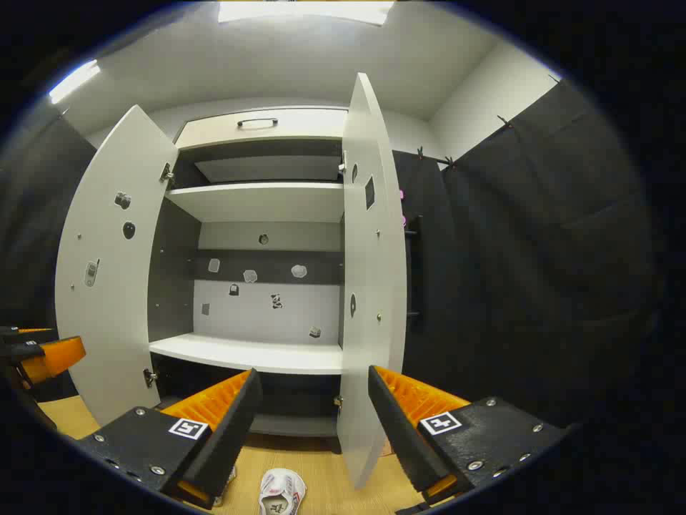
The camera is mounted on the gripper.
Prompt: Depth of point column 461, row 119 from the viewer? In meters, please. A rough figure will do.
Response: Close to 1.41 m.

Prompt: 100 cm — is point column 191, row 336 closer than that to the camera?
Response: yes

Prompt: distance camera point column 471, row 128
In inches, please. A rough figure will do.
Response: Point column 471, row 128 sits about 52 in away.

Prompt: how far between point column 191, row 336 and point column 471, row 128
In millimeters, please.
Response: 2239 mm or so.

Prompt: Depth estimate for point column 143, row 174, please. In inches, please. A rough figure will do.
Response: The depth is 13 in.

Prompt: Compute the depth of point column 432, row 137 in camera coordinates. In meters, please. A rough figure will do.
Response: Depth: 1.82 m.

